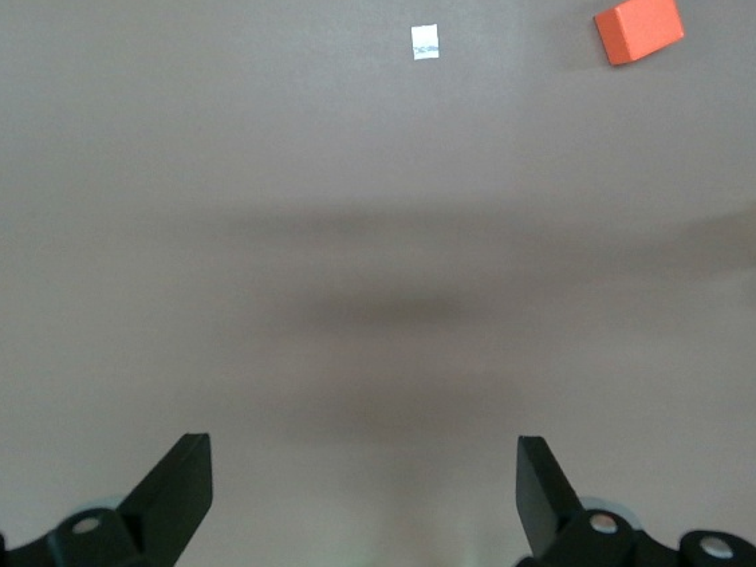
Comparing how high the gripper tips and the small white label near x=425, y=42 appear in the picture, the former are lower.
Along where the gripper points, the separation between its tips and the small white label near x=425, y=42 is 13.6in.
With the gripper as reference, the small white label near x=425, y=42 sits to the right.
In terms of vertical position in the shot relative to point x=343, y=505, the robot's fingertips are further up.
